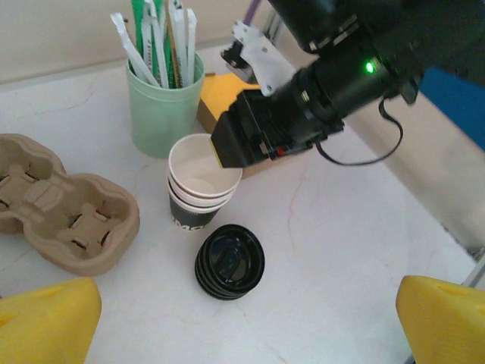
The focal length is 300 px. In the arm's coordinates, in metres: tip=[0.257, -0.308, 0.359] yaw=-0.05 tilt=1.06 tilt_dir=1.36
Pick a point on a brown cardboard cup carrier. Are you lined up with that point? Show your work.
Brown cardboard cup carrier: at (69, 213)
Going straight down, the gripper lands at: (170, 357)
Gap right in the image ≈ -0.148 m
Gap up in the image ≈ 0.148 m
Image right, in the arm's axes = (cos(yaw), sin(yaw)) = (cos(-0.05), sin(-0.05)) = (0.999, -0.050)
Image up, in the arm's axes = (-sin(yaw), cos(yaw)) = (0.050, 0.999)
Move = gap right × image right + gap up × image up = -0.148 × (0.999, -0.050) + 0.148 × (0.050, 0.999) = (-0.140, 0.155) m
Target = tip + move = (0.257, -0.308) + (-0.140, 0.155) = (0.117, -0.153) m
Length of the move = √((-0.140)² + 0.155²) = 0.209 m
Lined up (within 0.02 m)? 0.209 ≥ 0.02, so no
